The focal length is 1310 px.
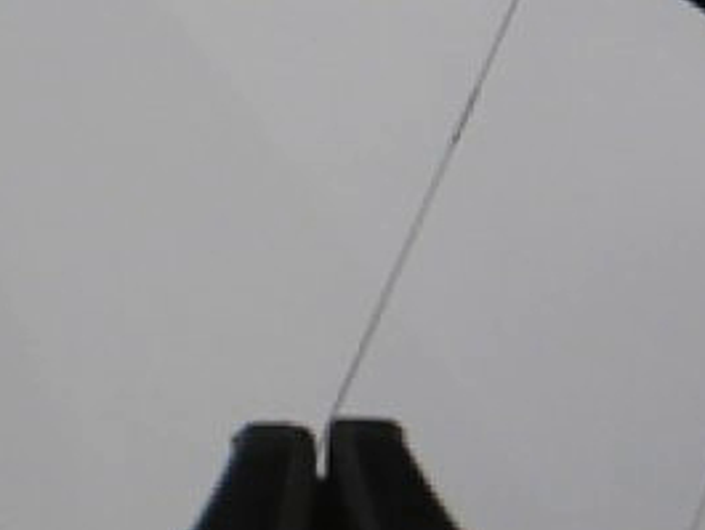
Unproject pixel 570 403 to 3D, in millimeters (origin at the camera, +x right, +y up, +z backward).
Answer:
(202, -127, -1238)

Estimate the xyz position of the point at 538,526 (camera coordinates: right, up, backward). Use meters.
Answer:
(0.169, -0.236, -1.227)

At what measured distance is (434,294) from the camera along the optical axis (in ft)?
3.806

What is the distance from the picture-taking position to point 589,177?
48.57 inches

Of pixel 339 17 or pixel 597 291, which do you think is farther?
pixel 597 291

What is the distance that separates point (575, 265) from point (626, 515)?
0.245 metres

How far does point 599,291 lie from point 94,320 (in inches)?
19.28

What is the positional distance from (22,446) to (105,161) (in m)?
0.225

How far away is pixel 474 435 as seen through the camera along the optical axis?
1188 millimetres

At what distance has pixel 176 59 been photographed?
103.9 centimetres

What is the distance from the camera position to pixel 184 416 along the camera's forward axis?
1.060 metres

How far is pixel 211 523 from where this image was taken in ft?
0.322

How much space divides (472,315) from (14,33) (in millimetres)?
470

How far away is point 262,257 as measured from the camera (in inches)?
42.61

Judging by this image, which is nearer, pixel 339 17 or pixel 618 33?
pixel 339 17

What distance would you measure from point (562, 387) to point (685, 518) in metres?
0.201

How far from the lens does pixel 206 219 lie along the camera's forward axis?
1058 millimetres

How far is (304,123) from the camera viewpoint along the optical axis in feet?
3.589

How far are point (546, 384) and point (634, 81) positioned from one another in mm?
300

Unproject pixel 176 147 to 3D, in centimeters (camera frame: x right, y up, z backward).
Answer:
(-14.1, 9.4, -104.3)
